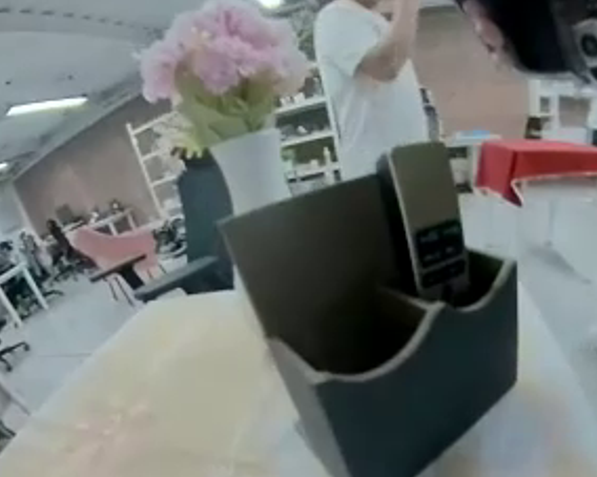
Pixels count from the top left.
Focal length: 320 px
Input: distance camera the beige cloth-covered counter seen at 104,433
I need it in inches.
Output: Around 10.0 in.
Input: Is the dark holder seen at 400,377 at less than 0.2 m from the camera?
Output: yep
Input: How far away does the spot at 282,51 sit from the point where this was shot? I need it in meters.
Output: 0.228 m or so.
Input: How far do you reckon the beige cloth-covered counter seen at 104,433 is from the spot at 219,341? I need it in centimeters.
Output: About 17.0 cm.
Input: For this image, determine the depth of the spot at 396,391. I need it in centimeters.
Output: Its depth is about 13.7 cm.
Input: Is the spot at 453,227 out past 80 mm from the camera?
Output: yep
